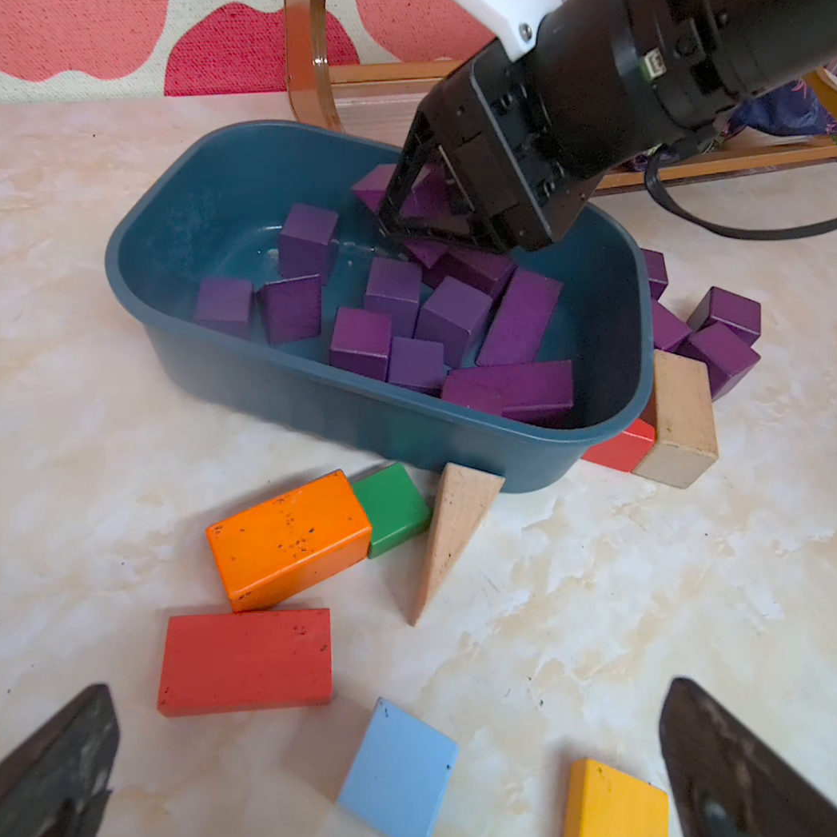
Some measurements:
Should a hand pushing the tan block at (679, 420) toward the gripper rest on its left side, camera's view?
A: yes
B: no
B
To put the tan block at (679, 420) dead centre, is aiming the camera a bit more to the right the correct fix?
A: no
B: yes
B
Imagine showing someone this image flipped left-to-right; which object would they see farther left, the red block at (242, 663) or the tan wedge?
A: the red block
B: the tan wedge
B
Turn the picture a full 360 degrees. Is the green block at (392, 510) now to the left or right of the yellow block at (611, 827)?
A: right
B: left
B
To stop the orange block at (288, 540) from being pushed sideways into the tan wedge, which side of the orange block at (288, 540) should a stopper go on, right or left, as the camera sees it?
A: right
B: left
A
If a cord tied at the lens exactly reached the light-blue block at (398, 776), would it be too short for the tan block at (679, 420)?
A: no
B: yes
B
